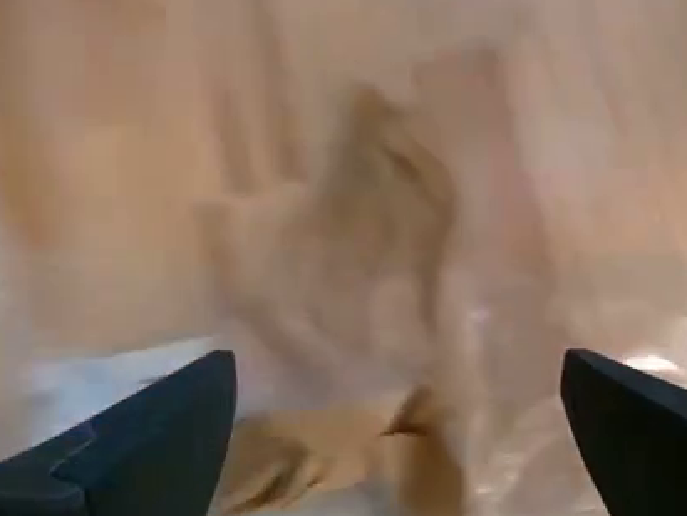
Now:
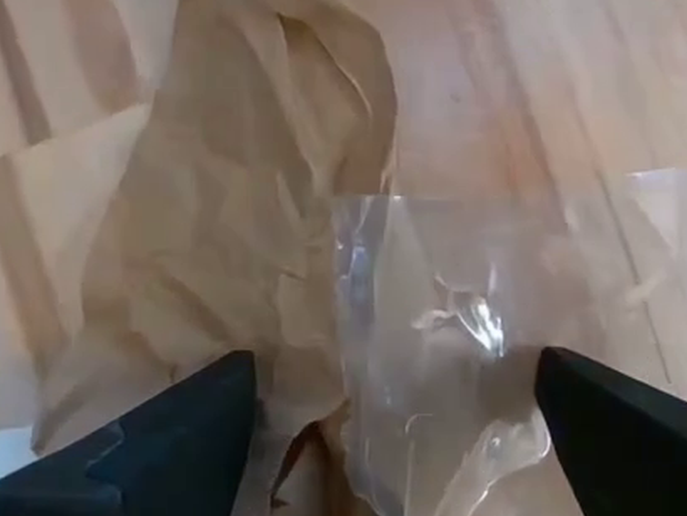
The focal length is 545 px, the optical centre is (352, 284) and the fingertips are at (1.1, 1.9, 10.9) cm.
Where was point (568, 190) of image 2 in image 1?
[561, 265]
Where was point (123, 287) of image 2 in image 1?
[269, 294]
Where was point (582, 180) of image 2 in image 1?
[569, 260]
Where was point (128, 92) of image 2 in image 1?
[293, 173]
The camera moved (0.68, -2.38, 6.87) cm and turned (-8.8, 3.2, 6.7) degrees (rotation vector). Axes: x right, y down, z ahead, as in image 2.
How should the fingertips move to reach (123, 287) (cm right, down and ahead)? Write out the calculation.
Same point in image 1: (269, 294)
Lens distortion: small
Without the rotation = (269, 294) rotated by (8.8, -3.2, -6.7) degrees = (234, 221)
Parallax in x = 234 - 123 = 111 px
Pixels from centre = 234 - 352 = -118 px
Depth = (focal length · move right - pixels from centre · move ahead) / parallax = (545 · 0.68 - (-118) · 6.87) / 111 = (370.6 - (-810.66)) / 111 = 1181.26 / 111 = 10.6 cm
Right of the camera = (x - centre x) · depth / focal length = (123 - 352) · 10.6 / 545 = -4.5 cm
Down from the camera = (y - centre y) · depth / focal length = (287 - 284) · 10.6 / 545 = 0.1 cm
From the fingertips = (right, down, depth) - fingertips = (-4.5, 0.1, 10.6) - (1.1, 1.9, 10.9) = (-5.6, -1.8, -0.3) cm
Between the fingers? no
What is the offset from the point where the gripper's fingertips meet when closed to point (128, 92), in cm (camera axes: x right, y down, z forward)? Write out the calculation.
Same point in image 1: (293, 173)
Lens distortion: small
Without the rotation = (293, 173) rotated by (8.8, -3.2, -6.7) degrees = (240, 91)
Parallax in x = 240 - 128 = 112 px
Pixels from centre = 240 - 352 = -112 px
Depth = (focal length · move right - pixels from centre · move ahead) / parallax = (545 · 0.68 - (-112) · 6.87) / 112 = (370.6 - (-769.44)) / 112 = 1140.04 / 112 = 10.2 cm
Right of the camera = (x - centre x) · depth / focal length = (128 - 352) · 10.2 / 545 = -4.2 cm
Down from the camera = (y - centre y) · depth / focal length = (92 - 284) · 10.2 / 545 = -3.6 cm
From the fingertips = (right, down, depth) - fingertips = (-4.2, -3.6, 10.2) - (1.1, 1.9, 10.9) = (-5.3, -5.5, -0.7) cm
Between the fingers? no
